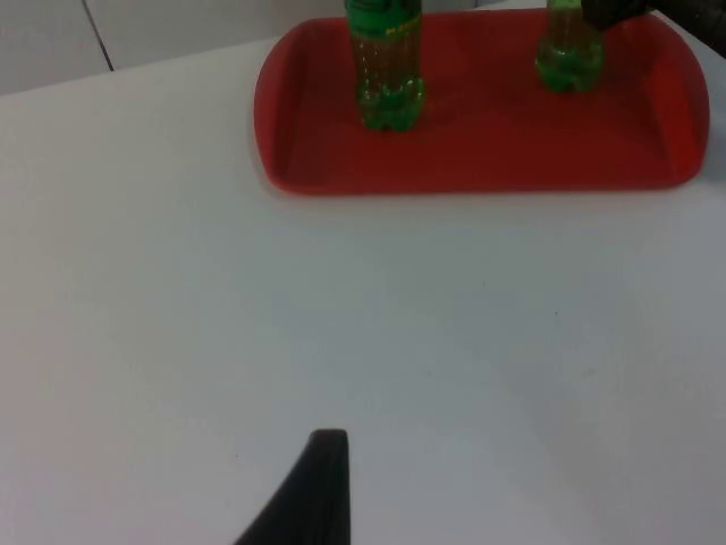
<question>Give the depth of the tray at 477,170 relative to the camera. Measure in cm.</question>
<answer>57.4 centimeters</answer>
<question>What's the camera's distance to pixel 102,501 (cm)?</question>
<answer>42.1 centimeters</answer>
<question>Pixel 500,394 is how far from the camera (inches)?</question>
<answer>17.5 inches</answer>
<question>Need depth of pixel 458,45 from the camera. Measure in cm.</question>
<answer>68.9 centimeters</answer>
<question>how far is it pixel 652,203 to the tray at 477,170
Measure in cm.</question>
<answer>13.7 centimeters</answer>
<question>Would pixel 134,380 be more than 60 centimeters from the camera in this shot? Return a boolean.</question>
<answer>false</answer>
